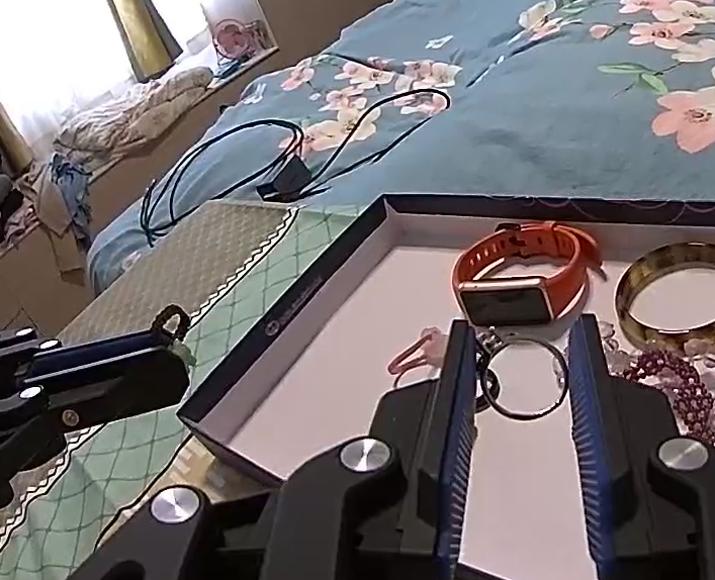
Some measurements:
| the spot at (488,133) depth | 56.7 centimetres |
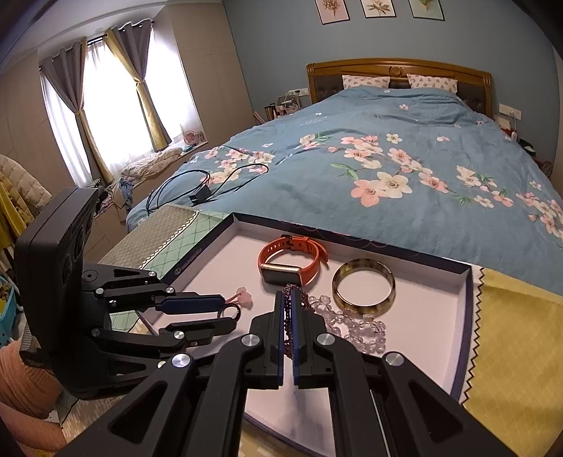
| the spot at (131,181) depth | 175.1 centimetres |
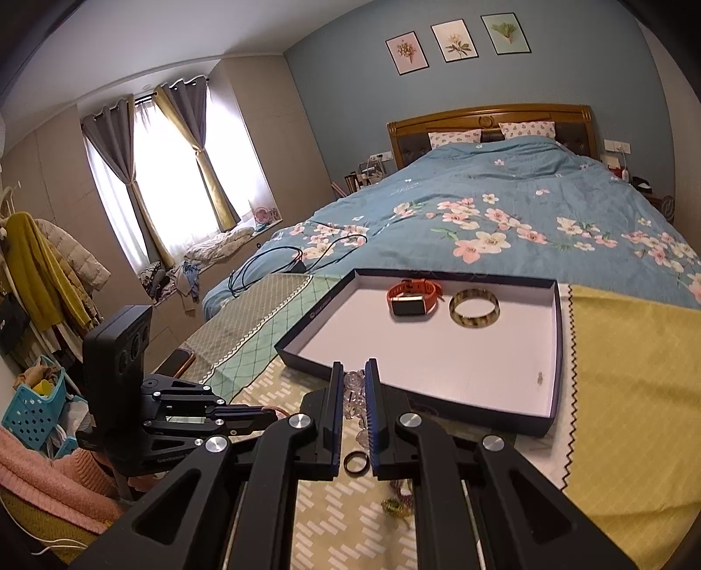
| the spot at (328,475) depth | 6.8 centimetres |
